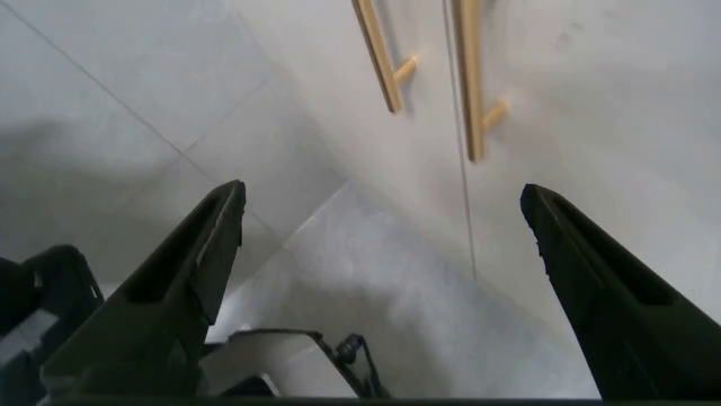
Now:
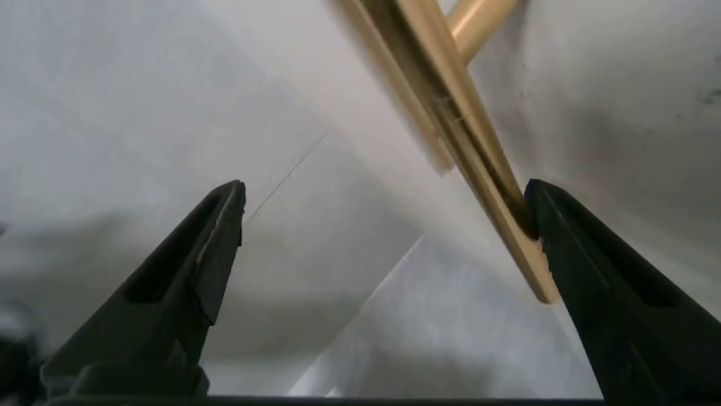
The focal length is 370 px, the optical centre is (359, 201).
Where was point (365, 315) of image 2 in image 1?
[287, 251]
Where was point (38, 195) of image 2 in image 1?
out of view
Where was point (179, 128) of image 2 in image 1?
[130, 44]
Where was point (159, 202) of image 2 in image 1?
[101, 116]
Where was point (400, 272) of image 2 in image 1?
[323, 215]
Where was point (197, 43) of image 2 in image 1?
out of view
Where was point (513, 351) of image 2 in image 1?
[411, 282]
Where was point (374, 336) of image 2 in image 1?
[294, 269]
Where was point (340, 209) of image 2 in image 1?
[277, 149]
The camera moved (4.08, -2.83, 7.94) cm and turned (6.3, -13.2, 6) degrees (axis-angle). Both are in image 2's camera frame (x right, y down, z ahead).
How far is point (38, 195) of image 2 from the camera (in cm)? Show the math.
Match in image 1: out of view, so can't triangulate
Estimated depth ≈ 46.9 cm
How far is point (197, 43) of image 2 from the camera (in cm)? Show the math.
Match in image 1: out of view, so can't triangulate
Estimated depth ≈ 47.0 cm
